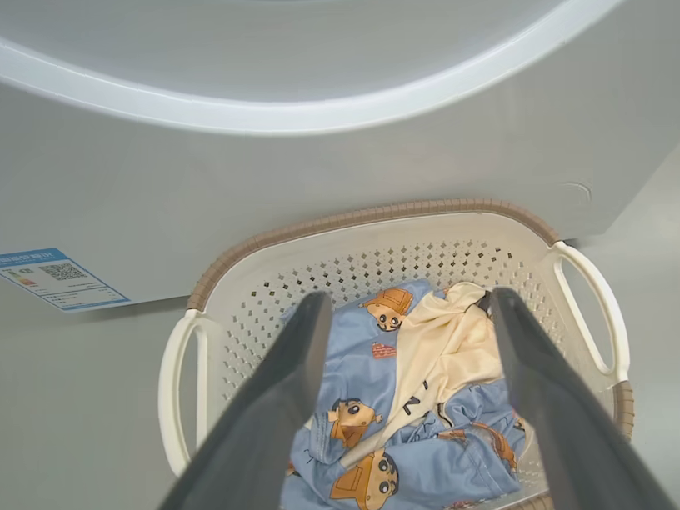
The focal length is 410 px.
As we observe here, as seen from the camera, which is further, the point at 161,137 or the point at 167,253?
the point at 167,253

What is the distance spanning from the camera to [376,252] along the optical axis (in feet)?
1.073

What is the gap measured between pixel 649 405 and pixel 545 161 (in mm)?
250

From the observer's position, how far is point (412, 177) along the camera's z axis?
0.919ft

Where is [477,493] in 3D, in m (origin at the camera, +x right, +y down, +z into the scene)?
(0.082, 0.143, 0.243)

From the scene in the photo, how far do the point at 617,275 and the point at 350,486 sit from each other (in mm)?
340

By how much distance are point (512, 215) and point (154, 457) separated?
1.105ft

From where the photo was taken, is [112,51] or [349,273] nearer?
[112,51]

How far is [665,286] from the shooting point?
389 mm

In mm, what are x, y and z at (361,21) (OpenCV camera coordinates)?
(10, -118, 198)

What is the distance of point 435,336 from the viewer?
0.321 m

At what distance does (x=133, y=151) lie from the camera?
0.784ft

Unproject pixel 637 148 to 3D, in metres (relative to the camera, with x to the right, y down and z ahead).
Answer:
(0.229, -0.082, 0.279)

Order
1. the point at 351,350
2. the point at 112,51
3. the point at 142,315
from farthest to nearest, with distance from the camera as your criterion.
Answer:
the point at 142,315
the point at 351,350
the point at 112,51

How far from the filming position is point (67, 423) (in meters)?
0.366

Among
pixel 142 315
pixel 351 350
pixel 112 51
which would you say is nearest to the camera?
pixel 112 51

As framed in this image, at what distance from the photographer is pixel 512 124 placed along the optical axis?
242 mm

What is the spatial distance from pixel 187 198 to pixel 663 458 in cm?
43.0

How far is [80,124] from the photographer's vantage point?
221 mm

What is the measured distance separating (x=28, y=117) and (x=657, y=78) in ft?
1.153

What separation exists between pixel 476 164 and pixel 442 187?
31 millimetres

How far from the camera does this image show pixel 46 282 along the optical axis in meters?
0.354

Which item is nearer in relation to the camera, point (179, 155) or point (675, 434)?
point (179, 155)
